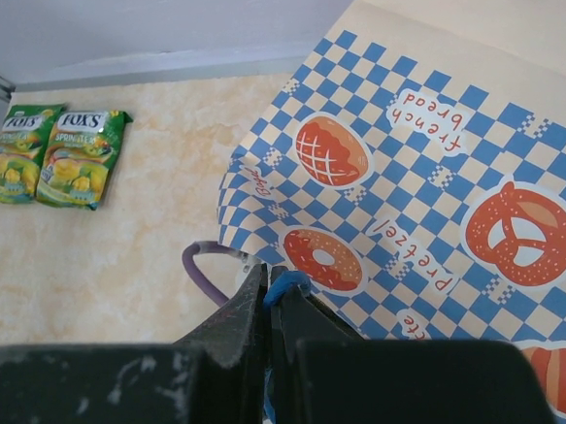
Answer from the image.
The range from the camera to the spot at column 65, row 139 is 21.3 inches.
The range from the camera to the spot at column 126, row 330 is 18.0 inches.
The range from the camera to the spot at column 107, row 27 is 19.9 inches.
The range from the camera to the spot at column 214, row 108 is 19.2 inches.
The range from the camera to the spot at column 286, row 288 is 4.4 inches.
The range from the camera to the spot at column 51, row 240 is 21.4 inches.
